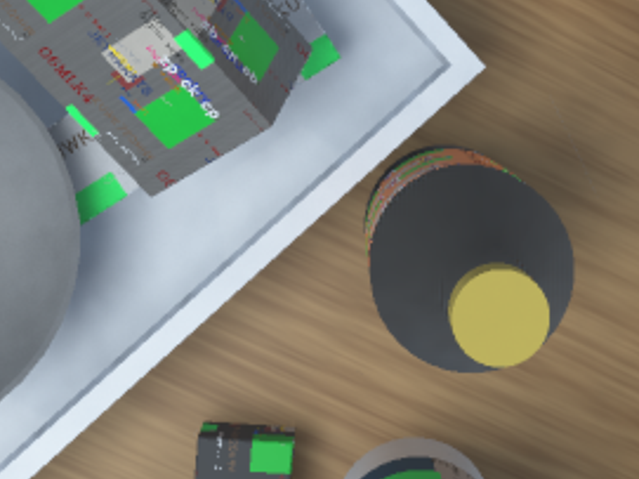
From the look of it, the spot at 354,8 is 80.7 centimetres from the camera.
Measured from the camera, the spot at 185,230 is 81.9 centimetres away.
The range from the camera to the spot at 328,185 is 74.3 centimetres.
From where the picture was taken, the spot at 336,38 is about 80.8 centimetres away.
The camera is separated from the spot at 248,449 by 79.6 centimetres.
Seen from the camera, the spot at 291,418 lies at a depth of 83.0 centimetres.
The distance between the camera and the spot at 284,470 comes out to 79.7 centimetres.
